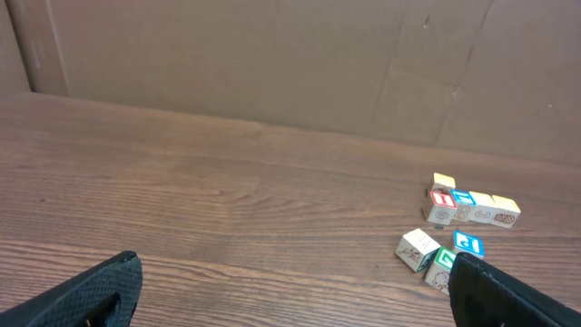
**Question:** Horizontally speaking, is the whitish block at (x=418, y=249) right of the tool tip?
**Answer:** Yes

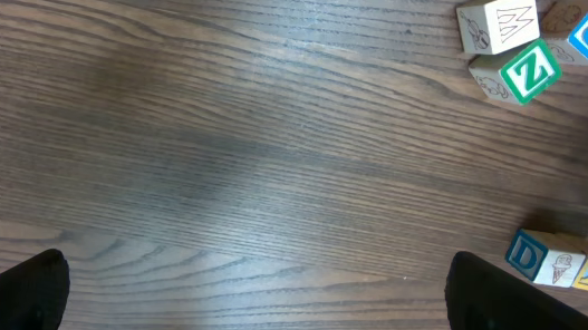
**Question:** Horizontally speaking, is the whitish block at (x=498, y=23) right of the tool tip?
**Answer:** Yes

